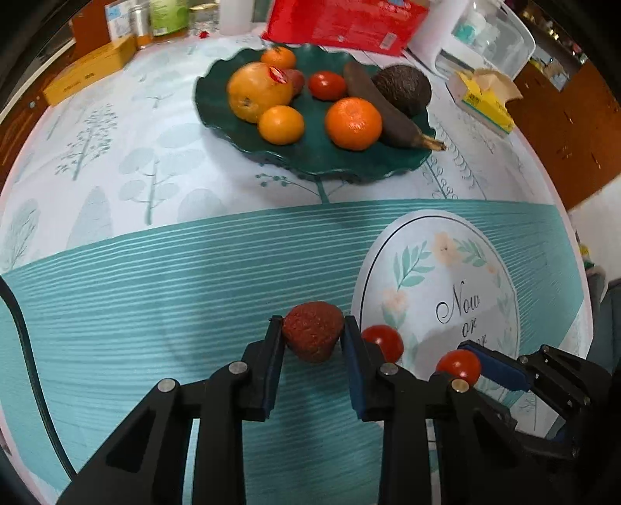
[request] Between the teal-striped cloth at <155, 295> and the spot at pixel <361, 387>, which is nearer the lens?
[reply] the spot at pixel <361, 387>
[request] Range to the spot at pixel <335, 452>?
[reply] 4.5in
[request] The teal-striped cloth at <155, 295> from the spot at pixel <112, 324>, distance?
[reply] 1.5in
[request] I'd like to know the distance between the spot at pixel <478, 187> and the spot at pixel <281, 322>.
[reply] 10.6in
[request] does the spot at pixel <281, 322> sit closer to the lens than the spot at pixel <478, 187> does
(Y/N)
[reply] Y
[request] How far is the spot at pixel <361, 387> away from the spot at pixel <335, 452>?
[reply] 3.4in
